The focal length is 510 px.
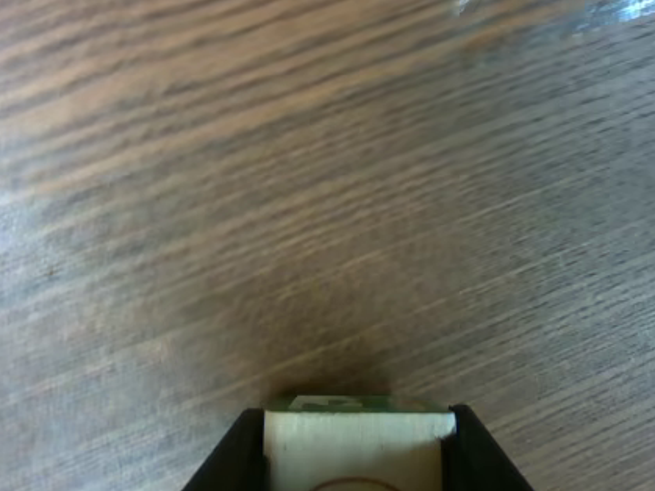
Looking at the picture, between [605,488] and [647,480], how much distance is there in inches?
0.49

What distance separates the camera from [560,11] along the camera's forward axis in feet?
0.315

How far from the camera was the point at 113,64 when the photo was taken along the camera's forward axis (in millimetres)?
89

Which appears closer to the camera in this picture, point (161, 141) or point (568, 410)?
point (161, 141)

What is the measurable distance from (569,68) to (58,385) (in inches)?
4.61

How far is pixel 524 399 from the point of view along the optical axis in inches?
4.47

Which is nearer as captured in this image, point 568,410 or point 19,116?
point 19,116

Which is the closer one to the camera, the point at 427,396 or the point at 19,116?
the point at 19,116

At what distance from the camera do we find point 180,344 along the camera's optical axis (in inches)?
3.95

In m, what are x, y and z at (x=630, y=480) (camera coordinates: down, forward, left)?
(0.061, 0.123, -0.078)

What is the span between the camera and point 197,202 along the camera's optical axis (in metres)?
0.095

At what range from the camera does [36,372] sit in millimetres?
98

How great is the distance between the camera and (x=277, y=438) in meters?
0.075

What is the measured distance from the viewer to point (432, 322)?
0.349ft

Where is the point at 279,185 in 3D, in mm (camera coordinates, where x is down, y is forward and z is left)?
(-11, 96, 9)

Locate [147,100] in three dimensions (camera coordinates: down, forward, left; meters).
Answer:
(-0.025, 0.091, 0.031)

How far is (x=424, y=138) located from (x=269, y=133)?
29mm

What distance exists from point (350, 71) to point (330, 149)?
15 mm

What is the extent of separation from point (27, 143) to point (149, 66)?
0.96 inches

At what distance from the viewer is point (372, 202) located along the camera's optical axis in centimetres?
9.9
